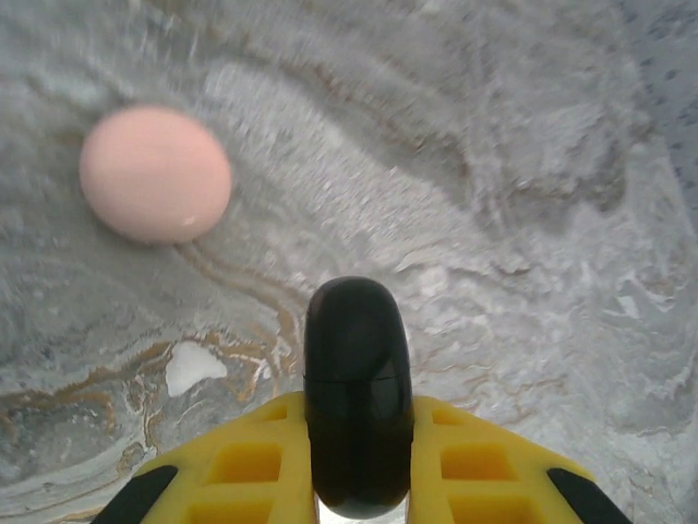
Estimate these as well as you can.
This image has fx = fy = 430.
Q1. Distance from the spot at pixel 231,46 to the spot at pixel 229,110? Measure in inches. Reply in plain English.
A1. My estimate is 1.3 inches.

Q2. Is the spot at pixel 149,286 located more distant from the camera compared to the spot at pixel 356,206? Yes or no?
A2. no

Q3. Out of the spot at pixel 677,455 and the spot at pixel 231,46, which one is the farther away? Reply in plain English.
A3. Looks like the spot at pixel 677,455.

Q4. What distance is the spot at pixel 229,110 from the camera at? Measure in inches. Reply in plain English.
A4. Maybe 7.3 inches.

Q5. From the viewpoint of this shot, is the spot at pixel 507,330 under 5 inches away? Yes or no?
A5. no

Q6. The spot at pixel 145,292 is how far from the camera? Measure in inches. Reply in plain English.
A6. Estimated at 6.0 inches.

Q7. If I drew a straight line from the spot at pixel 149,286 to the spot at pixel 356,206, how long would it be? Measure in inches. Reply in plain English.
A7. Somewhere around 4.1 inches.

